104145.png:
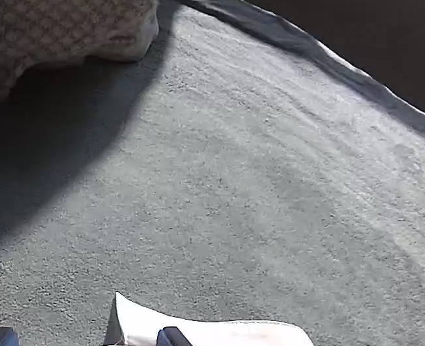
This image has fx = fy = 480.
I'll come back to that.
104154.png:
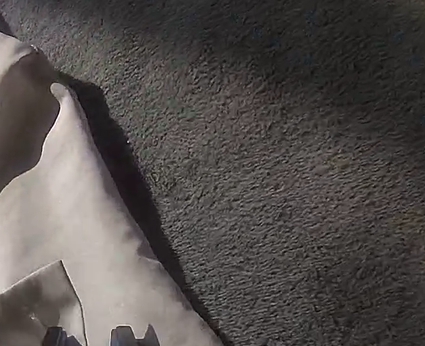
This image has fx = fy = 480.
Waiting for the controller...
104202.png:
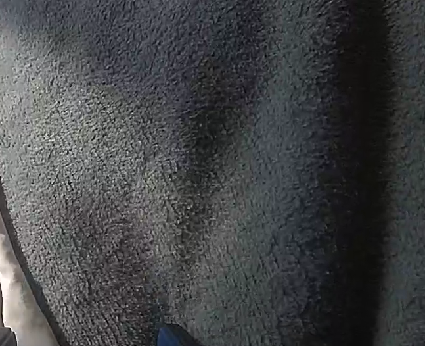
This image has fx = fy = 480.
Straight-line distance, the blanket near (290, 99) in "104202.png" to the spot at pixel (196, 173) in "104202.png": 3.5 centimetres.
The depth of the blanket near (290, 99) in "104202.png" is 12.9 centimetres.
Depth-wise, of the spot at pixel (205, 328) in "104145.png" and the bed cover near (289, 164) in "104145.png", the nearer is the spot at pixel (205, 328) in "104145.png".
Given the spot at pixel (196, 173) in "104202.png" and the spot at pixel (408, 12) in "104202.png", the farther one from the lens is the spot at pixel (196, 173) in "104202.png".
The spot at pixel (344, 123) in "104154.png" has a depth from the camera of 19.0 centimetres.
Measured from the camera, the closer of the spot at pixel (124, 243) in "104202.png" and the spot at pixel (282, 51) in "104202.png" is the spot at pixel (282, 51) in "104202.png".
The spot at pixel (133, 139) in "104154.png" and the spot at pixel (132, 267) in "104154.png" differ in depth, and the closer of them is the spot at pixel (132, 267) in "104154.png".
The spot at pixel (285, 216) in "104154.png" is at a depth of 18.0 centimetres.
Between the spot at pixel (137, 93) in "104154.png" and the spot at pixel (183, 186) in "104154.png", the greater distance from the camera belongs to the spot at pixel (137, 93) in "104154.png".
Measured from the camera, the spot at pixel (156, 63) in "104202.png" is 16.0 centimetres away.
